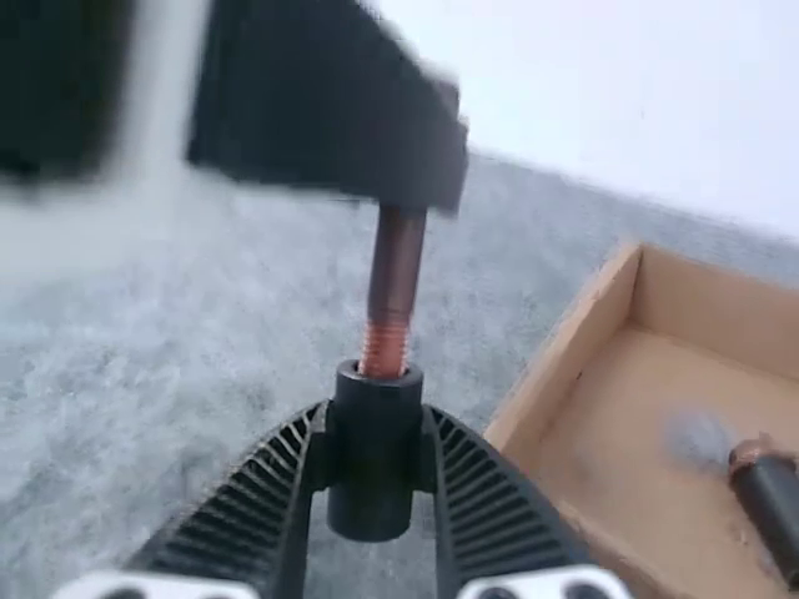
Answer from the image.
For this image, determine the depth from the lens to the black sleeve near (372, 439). I'd estimate 112 mm.
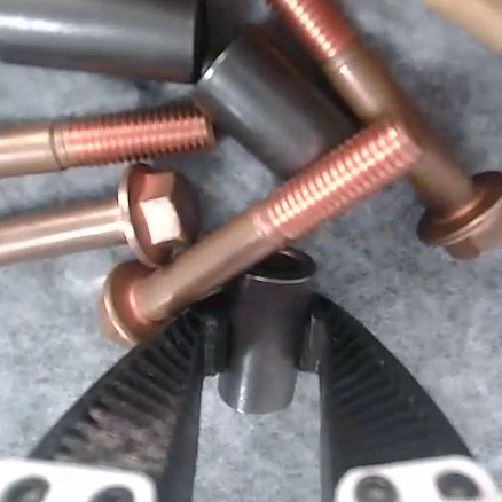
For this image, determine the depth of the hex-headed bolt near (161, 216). I'd estimate 108 mm.
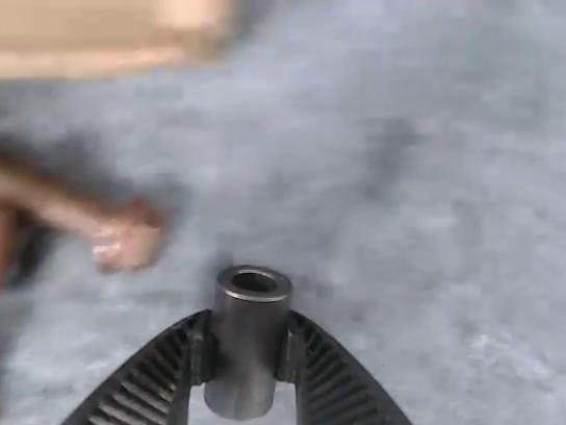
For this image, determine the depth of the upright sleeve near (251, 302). I'd estimate 107 mm.
